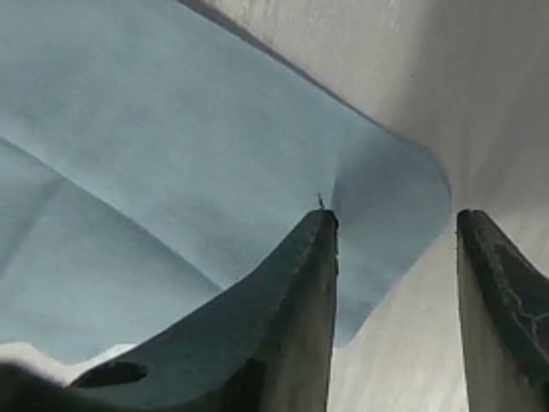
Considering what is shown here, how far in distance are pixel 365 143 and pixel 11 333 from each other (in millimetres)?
98

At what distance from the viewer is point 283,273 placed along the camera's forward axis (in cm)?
11.0

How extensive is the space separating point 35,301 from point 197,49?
0.075 metres

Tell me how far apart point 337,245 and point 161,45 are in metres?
0.050

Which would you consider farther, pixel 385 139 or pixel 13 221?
pixel 13 221

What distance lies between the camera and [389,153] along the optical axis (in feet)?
0.481

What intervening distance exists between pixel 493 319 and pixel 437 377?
3.35 inches

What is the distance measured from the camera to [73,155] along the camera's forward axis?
16.3 cm

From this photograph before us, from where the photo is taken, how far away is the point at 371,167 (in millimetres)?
149

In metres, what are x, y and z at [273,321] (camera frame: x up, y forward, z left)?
(-0.013, 0.094, 0.000)

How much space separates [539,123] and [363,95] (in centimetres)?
3.3

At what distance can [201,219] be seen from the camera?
16.4cm

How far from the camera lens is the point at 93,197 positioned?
16.8cm

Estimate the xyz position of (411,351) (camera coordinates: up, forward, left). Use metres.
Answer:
(-0.031, 0.171, -0.030)

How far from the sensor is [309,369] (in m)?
0.100

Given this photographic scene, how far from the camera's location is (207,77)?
5.79 inches

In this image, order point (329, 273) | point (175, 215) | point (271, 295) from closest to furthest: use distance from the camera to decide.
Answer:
point (271, 295) → point (329, 273) → point (175, 215)

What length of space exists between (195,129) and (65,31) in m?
0.029

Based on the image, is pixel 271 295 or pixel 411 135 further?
pixel 411 135

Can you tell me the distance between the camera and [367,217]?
155 millimetres

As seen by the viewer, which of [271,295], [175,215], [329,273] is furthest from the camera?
[175,215]

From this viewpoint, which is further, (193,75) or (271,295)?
(193,75)

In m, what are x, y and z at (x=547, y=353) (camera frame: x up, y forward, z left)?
(-0.015, 0.079, -0.028)
